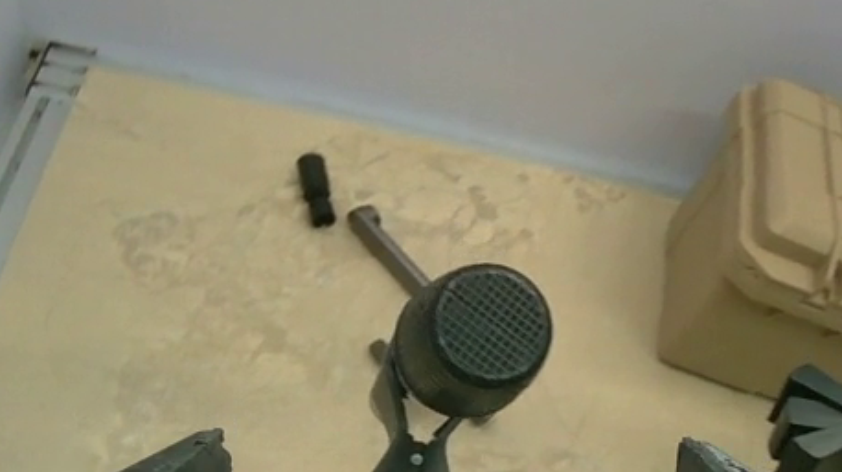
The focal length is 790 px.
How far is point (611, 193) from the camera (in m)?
0.89
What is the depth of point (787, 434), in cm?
36.5
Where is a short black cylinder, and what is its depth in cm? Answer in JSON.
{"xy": [475, 327], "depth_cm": 21.5}
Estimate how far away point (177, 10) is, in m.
0.75
